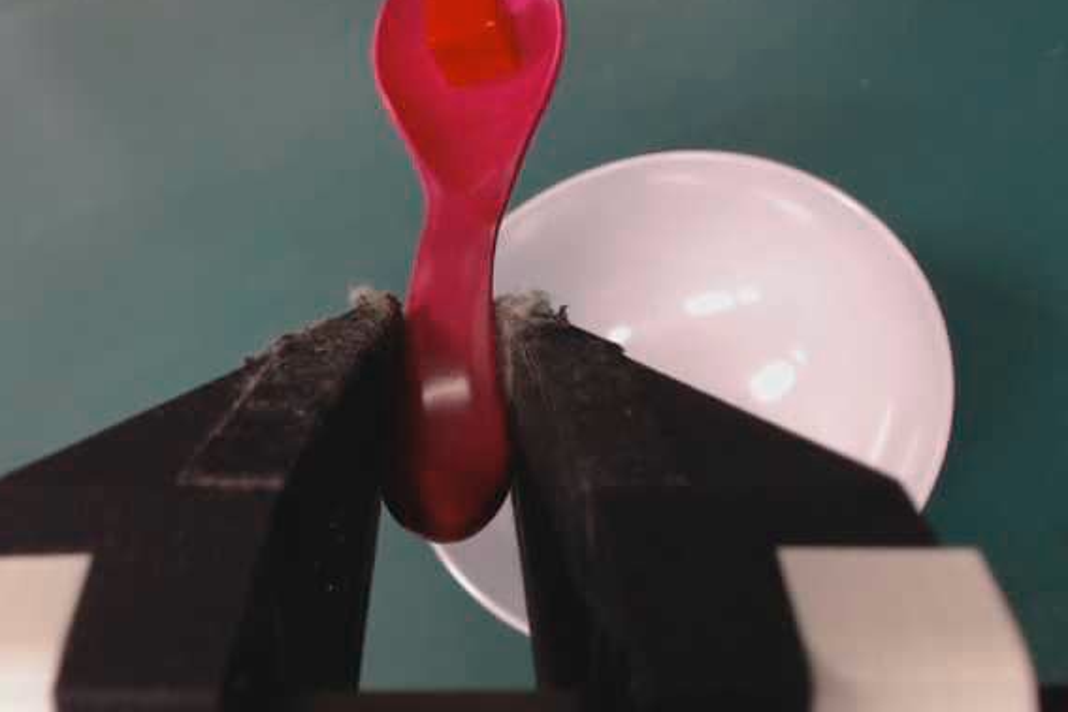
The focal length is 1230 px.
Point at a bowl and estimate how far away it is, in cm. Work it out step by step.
Pixel: (739, 277)
Edge pixels: (556, 184), (952, 383)
Size in pixels = sqrt((952 - 556)^2 + (383 - 184)^2) = 443 px
True size: about 13.4 cm
Depth = focal length * true size / size in pixels = 1230 * 13.4 / 443 = 37.2 cm
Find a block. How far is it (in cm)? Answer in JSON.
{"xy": [471, 32], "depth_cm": 17.9}
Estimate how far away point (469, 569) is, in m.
0.342
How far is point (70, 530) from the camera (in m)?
0.083
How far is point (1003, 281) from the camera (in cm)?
39.1
